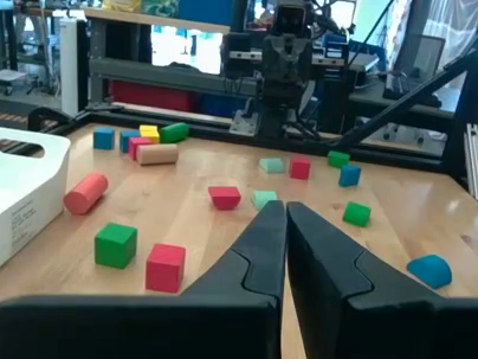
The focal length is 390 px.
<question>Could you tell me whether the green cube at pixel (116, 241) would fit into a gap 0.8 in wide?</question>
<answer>no</answer>
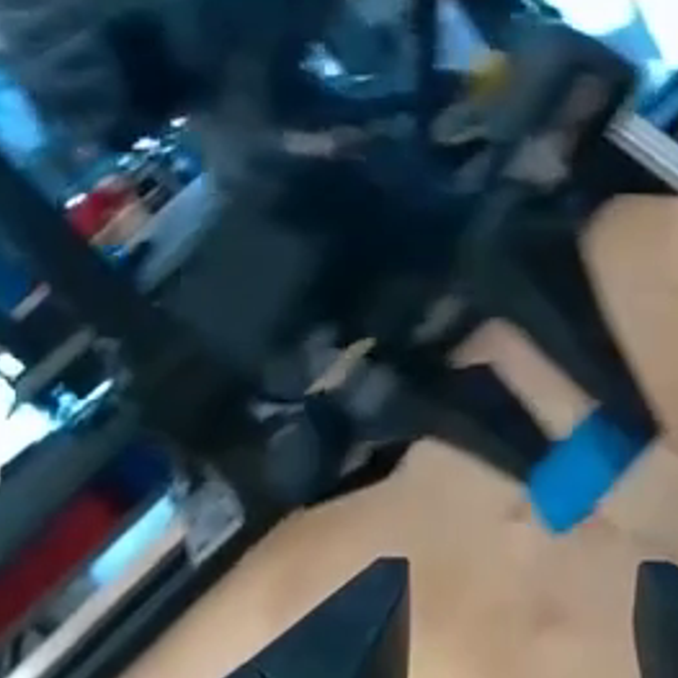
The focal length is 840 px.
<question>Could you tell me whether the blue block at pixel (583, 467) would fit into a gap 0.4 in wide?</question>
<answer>no</answer>
